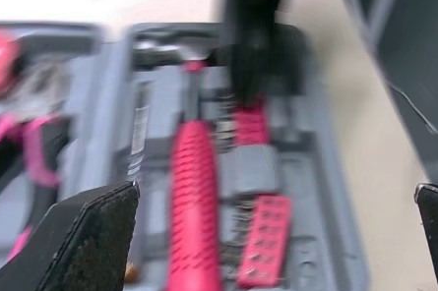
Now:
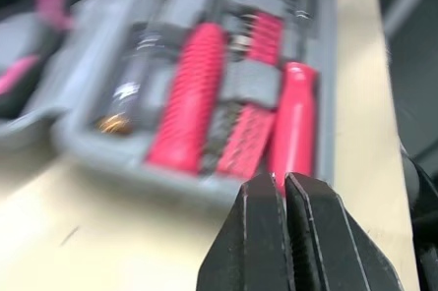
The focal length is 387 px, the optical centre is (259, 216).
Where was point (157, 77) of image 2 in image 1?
[153, 197]
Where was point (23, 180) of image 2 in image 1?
out of view
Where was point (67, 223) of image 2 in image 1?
out of view
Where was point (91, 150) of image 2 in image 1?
out of view
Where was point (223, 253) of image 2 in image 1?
on the gripper
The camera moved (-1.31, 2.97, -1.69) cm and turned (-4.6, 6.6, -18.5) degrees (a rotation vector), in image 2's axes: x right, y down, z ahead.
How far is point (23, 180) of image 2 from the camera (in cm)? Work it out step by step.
Same point in image 1: out of view, so can't triangulate
Depth by eye ≈ 16.7 cm
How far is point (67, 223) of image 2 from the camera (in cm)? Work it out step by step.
Same point in image 1: out of view, so can't triangulate
Depth by eye ≈ 16.3 cm
